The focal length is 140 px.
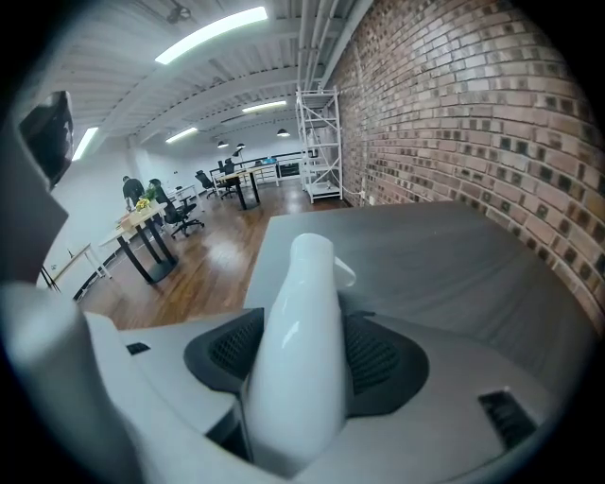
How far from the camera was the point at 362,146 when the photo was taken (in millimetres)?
1462

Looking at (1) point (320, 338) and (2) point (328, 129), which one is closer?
(1) point (320, 338)

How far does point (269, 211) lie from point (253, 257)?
4.444 feet

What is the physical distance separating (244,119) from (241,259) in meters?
5.46

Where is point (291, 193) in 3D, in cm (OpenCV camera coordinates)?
(-29.8, -114.4, 349.3)

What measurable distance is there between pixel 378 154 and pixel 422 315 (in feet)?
4.97

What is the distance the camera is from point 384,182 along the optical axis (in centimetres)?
120.7

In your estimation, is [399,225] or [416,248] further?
[399,225]

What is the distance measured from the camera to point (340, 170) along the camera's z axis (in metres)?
2.39

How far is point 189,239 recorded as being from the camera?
211.4cm

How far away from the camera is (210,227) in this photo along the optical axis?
2.42 meters

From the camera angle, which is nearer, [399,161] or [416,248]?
[416,248]

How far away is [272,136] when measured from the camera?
4.51 meters

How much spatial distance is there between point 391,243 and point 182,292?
1771mm

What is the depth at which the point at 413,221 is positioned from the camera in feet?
1.08

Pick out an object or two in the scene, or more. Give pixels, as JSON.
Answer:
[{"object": "white shelf rack", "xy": [319, 143]}]

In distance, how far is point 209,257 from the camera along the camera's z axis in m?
1.61

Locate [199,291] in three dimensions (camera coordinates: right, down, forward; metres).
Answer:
(-1.013, 0.523, 1.158)
